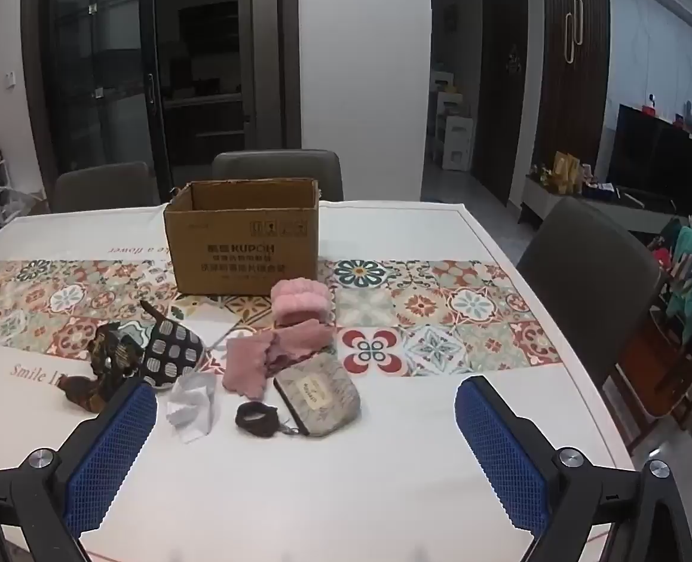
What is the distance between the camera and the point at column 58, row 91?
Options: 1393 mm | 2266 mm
1393 mm
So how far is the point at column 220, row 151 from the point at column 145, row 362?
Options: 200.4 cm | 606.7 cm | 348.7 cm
348.7 cm
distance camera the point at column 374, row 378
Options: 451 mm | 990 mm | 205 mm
451 mm
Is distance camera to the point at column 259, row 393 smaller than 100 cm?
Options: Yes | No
Yes
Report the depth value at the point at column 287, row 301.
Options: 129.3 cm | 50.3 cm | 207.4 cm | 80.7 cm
50.3 cm
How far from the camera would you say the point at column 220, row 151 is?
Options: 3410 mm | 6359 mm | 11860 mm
3410 mm
